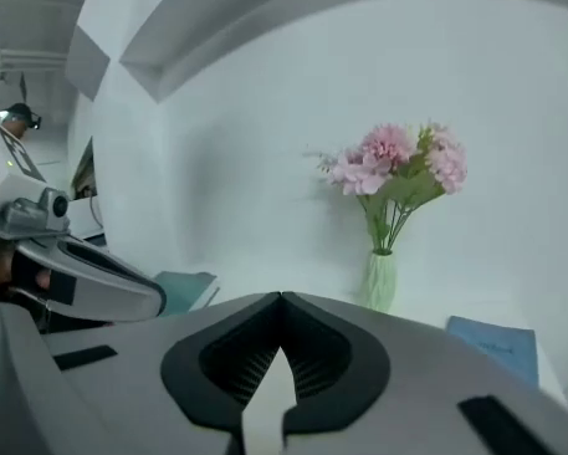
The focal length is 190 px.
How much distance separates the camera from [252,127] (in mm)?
351

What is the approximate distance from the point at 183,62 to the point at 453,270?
2.630 ft

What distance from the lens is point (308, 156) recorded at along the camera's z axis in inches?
12.64

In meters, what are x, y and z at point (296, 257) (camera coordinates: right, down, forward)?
(0.027, 0.068, 0.419)

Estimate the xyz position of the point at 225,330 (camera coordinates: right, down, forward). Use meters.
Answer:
(-0.023, 0.042, 0.071)

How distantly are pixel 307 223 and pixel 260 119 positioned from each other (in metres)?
0.232

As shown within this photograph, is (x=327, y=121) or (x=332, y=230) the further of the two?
(x=332, y=230)

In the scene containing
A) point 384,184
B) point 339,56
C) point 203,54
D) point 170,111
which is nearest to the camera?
point 384,184

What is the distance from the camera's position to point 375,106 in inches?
9.25

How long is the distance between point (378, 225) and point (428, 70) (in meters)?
0.249

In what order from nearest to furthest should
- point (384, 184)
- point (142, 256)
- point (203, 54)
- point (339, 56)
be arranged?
point (384, 184)
point (339, 56)
point (203, 54)
point (142, 256)

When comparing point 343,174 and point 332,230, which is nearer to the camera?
point 343,174

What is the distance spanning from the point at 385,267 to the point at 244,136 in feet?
1.206

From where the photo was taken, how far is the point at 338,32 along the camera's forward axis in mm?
206

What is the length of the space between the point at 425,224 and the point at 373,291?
136 millimetres

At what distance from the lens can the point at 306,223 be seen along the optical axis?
14.76 inches

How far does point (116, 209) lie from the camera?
47.2 cm

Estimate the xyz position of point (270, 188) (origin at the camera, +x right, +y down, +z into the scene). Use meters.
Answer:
(-0.029, -0.082, 0.386)

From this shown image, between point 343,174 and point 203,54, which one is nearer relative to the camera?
point 343,174

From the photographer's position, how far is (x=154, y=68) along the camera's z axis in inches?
17.13

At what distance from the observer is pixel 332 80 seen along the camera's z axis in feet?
0.813

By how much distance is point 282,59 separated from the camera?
0.266m

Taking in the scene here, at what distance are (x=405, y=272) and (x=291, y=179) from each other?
27.4 cm
